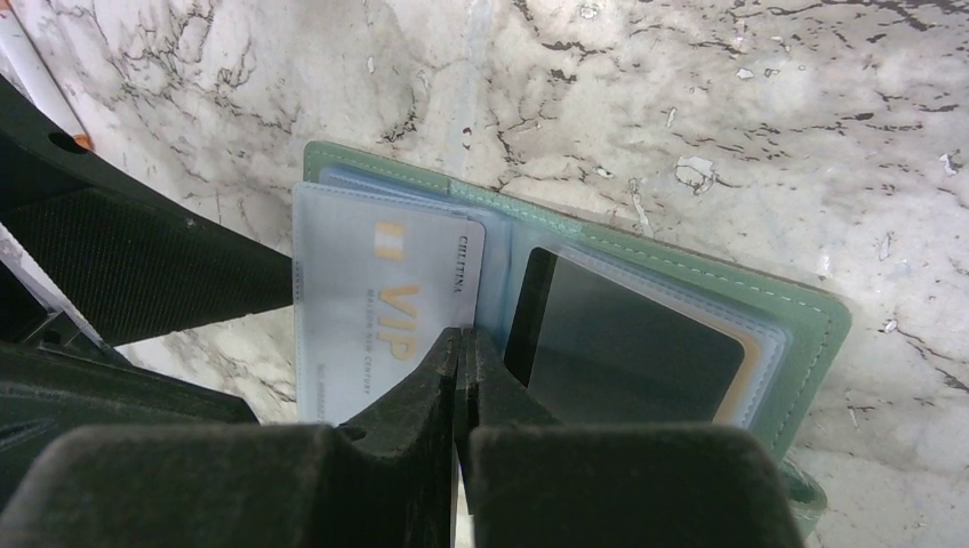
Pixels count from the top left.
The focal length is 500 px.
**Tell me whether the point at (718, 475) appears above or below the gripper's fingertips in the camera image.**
below

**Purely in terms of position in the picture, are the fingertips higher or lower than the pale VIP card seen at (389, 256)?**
lower

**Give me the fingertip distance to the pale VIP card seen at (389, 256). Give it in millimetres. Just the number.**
33

